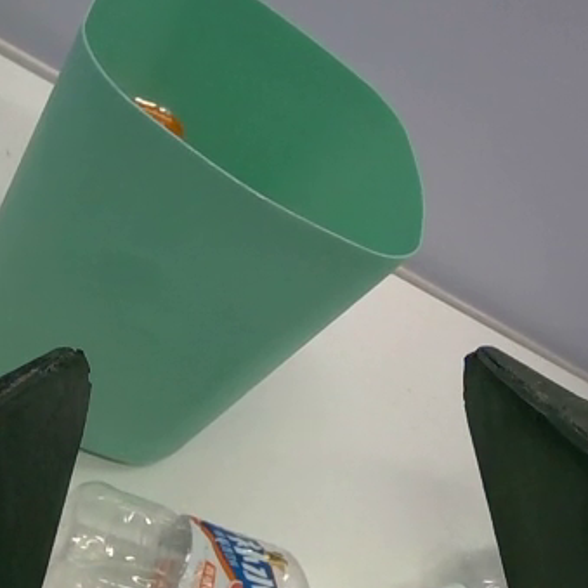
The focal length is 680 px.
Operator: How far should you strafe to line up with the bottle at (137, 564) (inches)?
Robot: left: 3.4
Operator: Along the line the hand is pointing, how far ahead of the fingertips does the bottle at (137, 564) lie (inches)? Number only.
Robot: 1.4
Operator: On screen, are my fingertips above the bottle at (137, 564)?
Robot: yes
